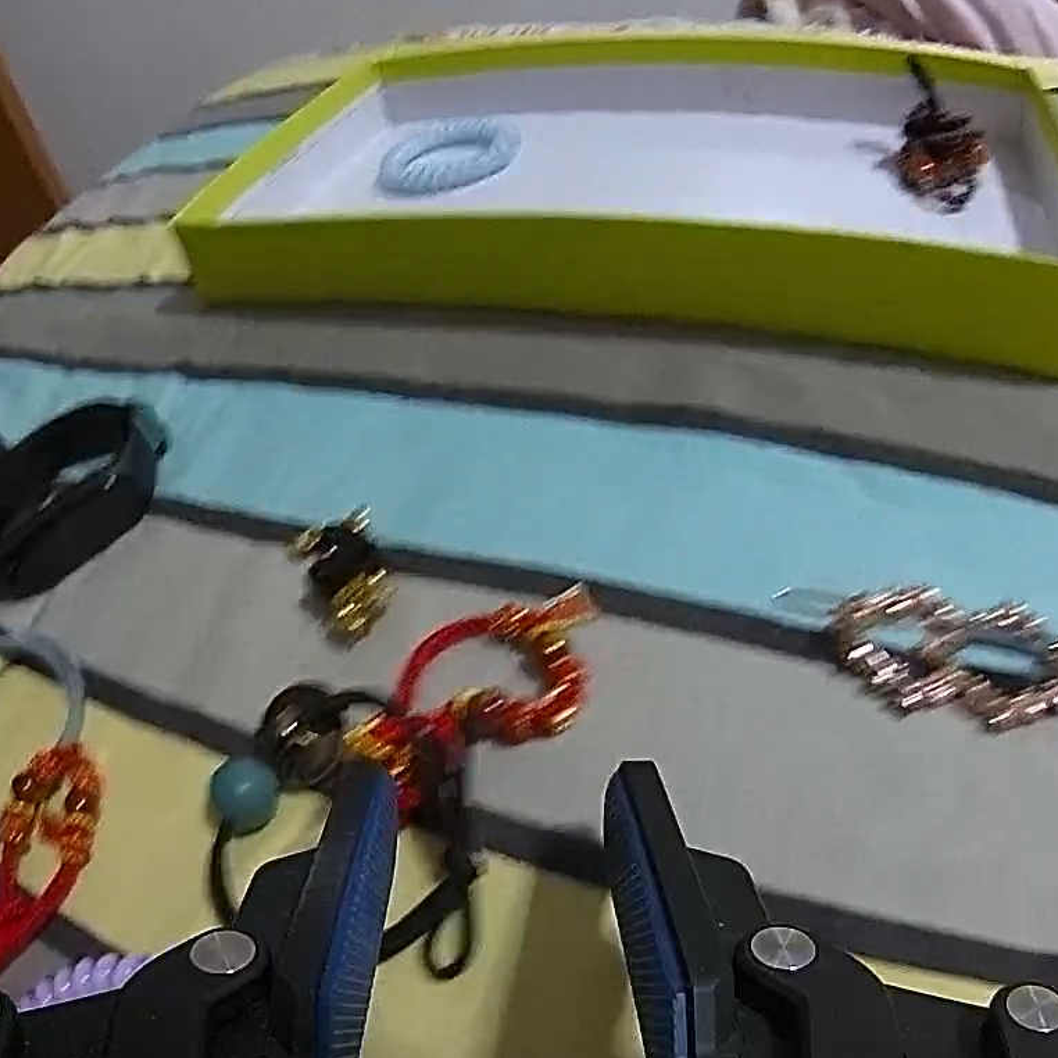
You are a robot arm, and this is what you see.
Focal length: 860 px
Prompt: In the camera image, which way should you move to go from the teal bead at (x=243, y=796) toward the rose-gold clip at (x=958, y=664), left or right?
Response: right

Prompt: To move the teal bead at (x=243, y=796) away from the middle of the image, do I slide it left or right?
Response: left

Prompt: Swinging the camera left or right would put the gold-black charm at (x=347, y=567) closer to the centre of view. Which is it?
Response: left

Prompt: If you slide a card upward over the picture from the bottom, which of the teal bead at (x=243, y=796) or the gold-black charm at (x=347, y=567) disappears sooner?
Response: the teal bead

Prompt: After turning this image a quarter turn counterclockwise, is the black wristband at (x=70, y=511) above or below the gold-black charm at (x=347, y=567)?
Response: below

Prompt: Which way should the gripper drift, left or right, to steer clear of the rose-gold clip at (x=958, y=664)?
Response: left

